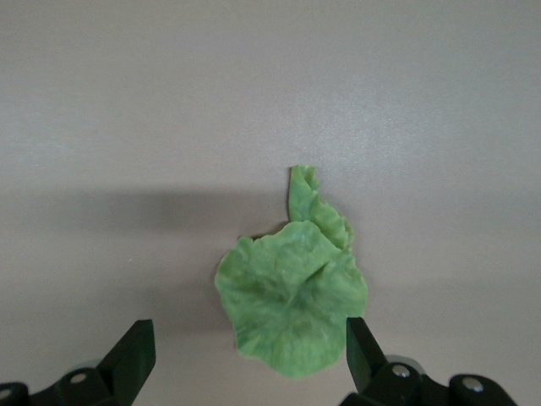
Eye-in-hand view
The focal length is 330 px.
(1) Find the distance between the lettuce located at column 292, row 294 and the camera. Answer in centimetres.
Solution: 22.8 centimetres
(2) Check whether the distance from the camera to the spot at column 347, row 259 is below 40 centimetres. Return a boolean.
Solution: true
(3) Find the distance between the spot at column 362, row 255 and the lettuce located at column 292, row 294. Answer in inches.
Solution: 2.3 inches
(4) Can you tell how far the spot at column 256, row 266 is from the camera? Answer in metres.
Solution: 0.227 metres
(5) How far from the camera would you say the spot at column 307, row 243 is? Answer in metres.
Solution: 0.221 metres
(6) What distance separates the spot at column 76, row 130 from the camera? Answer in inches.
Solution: 9.0 inches
